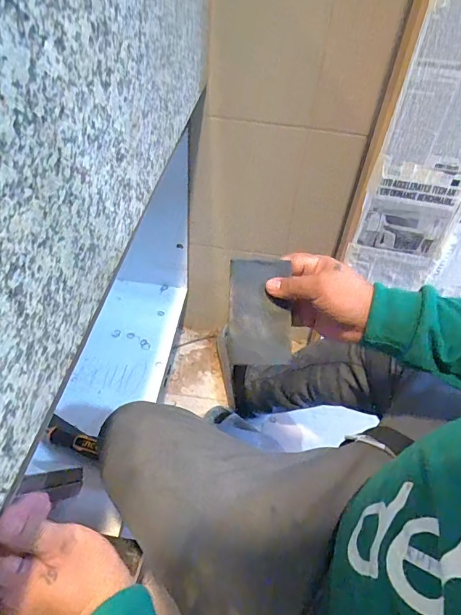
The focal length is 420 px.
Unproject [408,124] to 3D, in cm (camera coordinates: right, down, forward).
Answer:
(26.7, -27.5, 62.8)

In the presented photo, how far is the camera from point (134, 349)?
91.4cm

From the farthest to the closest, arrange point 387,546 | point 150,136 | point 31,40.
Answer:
point 150,136 > point 387,546 > point 31,40

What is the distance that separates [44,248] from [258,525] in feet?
1.03

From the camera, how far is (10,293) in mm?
198

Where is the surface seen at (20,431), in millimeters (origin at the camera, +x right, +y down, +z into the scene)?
(-114, 67, 226)

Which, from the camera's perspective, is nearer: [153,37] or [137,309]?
[153,37]

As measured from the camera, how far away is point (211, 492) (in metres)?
0.41

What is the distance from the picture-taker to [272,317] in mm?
463

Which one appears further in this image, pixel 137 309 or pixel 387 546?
pixel 137 309

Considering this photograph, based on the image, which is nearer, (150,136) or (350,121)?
(150,136)

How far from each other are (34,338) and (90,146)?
0.422 feet

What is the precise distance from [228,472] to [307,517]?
0.286ft

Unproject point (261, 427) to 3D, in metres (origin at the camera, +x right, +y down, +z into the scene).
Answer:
(0.069, 0.273, 0.947)

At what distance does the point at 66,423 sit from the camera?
0.77 meters

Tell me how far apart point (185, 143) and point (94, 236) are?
563 mm

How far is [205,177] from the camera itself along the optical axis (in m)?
0.88

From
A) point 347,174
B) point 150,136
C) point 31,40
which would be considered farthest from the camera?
point 347,174

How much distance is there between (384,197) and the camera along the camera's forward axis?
71.7cm

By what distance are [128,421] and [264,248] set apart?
664 mm

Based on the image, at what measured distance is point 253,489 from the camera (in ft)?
1.36

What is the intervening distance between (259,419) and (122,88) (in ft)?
2.58

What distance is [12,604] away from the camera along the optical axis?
285 mm
